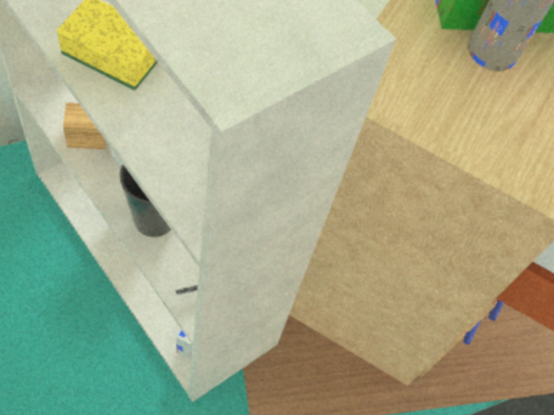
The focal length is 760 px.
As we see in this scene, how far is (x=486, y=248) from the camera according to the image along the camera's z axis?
792 millimetres

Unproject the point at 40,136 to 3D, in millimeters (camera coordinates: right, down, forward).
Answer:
(-365, -110, 1174)

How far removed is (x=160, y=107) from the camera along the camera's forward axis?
0.787 meters

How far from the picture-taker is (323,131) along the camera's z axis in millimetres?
615

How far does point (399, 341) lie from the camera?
1065mm

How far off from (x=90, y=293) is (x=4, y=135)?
365 millimetres

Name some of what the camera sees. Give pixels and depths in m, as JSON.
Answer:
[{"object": "can", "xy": [520, 1], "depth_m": 0.698}, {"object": "sponge", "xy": [105, 43], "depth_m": 0.771}, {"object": "block", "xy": [80, 129], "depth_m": 0.978}]

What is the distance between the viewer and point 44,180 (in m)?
1.245

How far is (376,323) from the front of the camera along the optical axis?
1.059 m

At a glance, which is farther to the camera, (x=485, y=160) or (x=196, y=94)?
(x=485, y=160)

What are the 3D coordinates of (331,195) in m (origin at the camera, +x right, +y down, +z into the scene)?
(0.054, -0.011, 0.758)

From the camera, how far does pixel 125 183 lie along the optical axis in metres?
0.903

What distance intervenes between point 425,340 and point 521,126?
374mm

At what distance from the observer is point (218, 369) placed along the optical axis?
41.29 inches

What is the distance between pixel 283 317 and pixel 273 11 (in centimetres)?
57.1

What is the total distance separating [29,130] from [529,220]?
0.755 m
